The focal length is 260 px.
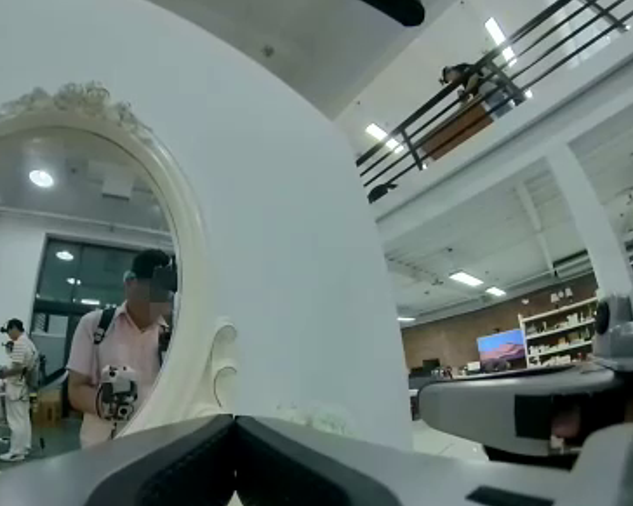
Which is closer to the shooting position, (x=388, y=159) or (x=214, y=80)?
(x=214, y=80)

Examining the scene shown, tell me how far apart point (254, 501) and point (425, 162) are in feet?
13.346

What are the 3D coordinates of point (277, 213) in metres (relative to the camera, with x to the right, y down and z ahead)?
(-0.087, -0.093, 0.606)

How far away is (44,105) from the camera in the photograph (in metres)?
0.271

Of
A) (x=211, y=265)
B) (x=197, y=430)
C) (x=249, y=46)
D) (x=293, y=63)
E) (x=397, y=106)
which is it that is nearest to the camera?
(x=197, y=430)

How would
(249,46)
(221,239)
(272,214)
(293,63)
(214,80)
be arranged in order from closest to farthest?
1. (221,239)
2. (272,214)
3. (214,80)
4. (249,46)
5. (293,63)

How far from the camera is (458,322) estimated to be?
20.425 feet

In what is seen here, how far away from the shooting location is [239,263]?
1.528 feet

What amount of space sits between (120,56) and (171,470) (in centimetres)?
87.6

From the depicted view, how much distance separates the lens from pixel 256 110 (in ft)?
2.532

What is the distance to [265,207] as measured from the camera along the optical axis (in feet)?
1.916

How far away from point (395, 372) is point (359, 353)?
18.0 centimetres

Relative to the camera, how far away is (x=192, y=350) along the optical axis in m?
0.305

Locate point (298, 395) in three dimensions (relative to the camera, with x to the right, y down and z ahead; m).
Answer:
(-0.022, 0.256, 0.437)

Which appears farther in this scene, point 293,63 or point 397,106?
point 397,106

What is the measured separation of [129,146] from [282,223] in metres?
0.357

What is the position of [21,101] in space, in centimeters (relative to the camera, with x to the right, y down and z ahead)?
(-46.0, -29.1, 23.7)

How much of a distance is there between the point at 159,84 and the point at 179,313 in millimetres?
595

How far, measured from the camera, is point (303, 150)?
84.9cm

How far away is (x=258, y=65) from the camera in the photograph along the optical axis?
997mm

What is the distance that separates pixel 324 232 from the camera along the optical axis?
2.345 ft

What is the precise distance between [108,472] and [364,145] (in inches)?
242.29
